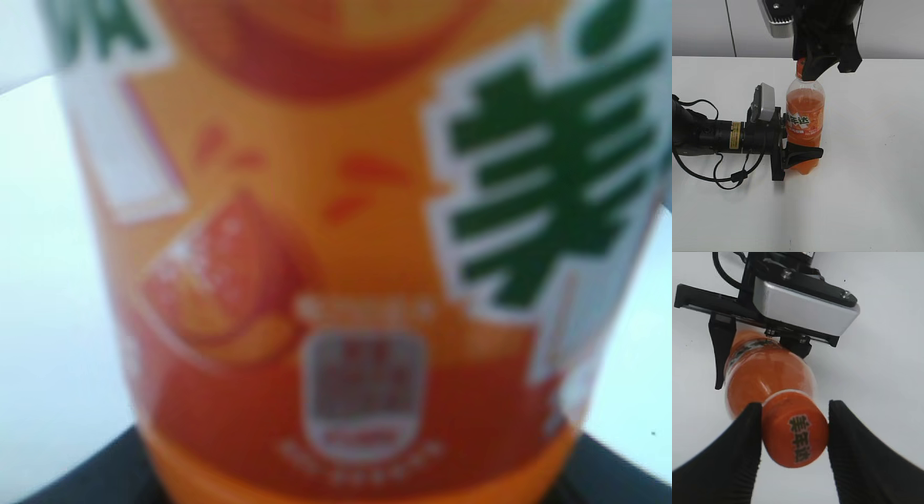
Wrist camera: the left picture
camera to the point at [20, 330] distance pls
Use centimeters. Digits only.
21.5

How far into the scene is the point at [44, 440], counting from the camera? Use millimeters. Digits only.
178

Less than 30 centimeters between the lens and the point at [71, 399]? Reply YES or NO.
YES.

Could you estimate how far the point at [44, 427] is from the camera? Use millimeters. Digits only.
181

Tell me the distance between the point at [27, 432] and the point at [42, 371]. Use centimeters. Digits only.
2.6

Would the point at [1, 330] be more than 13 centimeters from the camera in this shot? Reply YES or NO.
YES.

